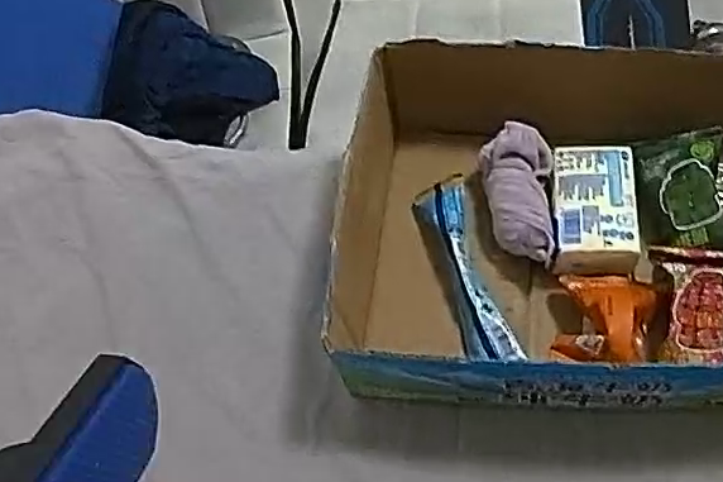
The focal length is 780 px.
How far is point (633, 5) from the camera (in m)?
1.669
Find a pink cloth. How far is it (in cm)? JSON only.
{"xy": [513, 156], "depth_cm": 61.1}
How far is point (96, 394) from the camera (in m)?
0.098
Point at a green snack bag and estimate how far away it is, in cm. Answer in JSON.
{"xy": [675, 172], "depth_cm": 60.3}
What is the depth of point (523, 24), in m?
1.245
